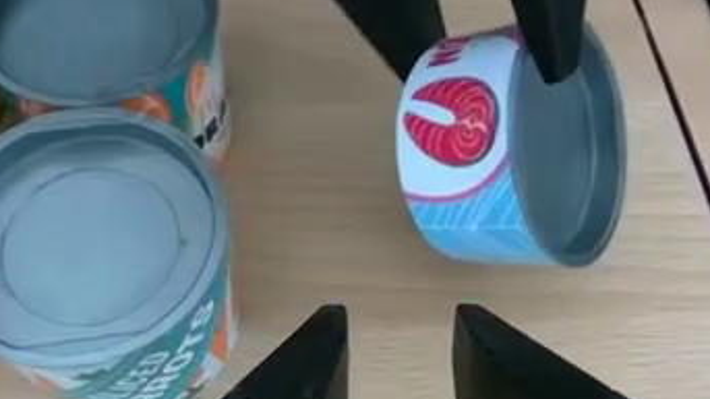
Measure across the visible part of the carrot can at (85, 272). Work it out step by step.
True size ≈ 6.4 cm
Edge pixels: (24, 373), (174, 127)
Size in pixels = √((174 − 24)² + (373 − 127)²) = 288 px
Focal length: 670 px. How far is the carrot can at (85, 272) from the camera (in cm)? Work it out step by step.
Distance from the camera = focal length × true size ÷ size in pixels = 670 × 6.4 ÷ 288 = 14.9 cm
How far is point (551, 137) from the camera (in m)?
0.164
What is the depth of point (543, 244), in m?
0.155
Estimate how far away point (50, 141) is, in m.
0.159
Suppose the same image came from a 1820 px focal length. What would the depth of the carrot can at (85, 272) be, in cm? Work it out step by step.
Distance from the camera = focal length × true size ÷ size in pixels = 1820 × 6.4 ÷ 288 = 40.4 cm
